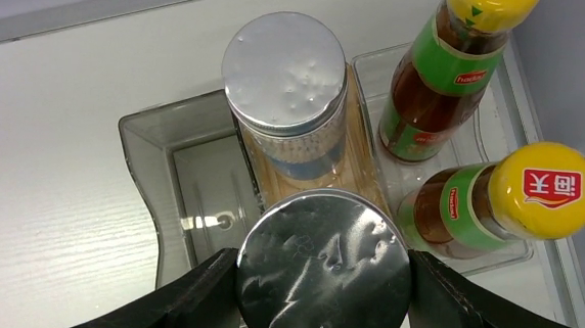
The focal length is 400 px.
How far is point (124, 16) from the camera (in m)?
0.35
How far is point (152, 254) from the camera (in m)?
0.33
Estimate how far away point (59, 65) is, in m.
0.35
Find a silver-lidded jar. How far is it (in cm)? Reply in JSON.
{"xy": [284, 76], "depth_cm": 17.9}
